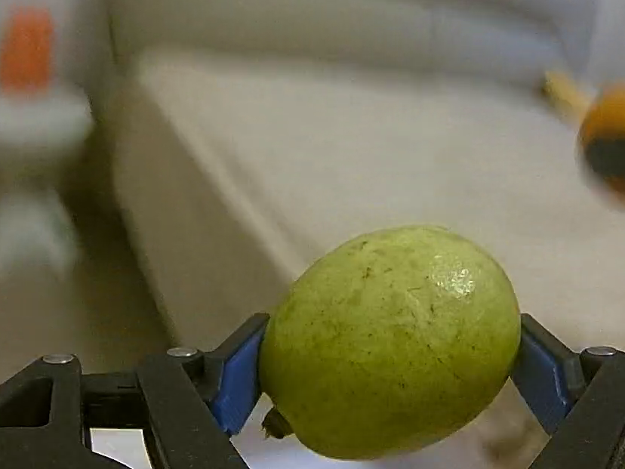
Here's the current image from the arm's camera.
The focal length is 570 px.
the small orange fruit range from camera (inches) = 6
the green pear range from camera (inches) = 4
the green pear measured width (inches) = 2
